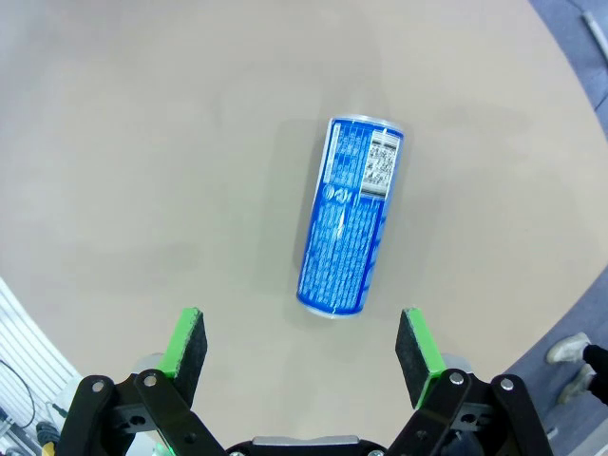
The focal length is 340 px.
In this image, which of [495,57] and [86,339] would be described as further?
[86,339]

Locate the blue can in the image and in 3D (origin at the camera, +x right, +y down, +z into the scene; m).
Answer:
(350,228), at (0.029, -0.004, 0.222)

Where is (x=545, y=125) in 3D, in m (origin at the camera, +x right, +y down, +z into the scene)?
(0.226, -0.102, 0.257)

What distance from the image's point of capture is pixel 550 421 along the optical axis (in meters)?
1.47

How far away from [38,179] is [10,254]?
0.321 ft

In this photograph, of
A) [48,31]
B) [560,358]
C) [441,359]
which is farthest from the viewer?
[560,358]

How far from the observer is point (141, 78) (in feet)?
0.80

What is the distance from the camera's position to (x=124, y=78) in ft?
0.79

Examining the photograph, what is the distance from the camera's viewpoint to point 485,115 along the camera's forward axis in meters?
0.26

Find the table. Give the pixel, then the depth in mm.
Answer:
[143,143], 255 mm

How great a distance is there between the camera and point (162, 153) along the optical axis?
0.845ft

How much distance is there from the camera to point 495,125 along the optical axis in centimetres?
25.8

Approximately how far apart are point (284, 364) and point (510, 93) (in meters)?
0.32

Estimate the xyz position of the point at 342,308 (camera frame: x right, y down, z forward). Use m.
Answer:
(0.026, 0.051, 0.234)

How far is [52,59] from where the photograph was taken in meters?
0.23

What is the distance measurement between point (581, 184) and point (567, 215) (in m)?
0.04

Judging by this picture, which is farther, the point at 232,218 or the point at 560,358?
the point at 560,358

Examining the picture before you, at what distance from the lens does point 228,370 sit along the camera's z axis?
307 millimetres

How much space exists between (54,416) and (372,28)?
0.74 metres
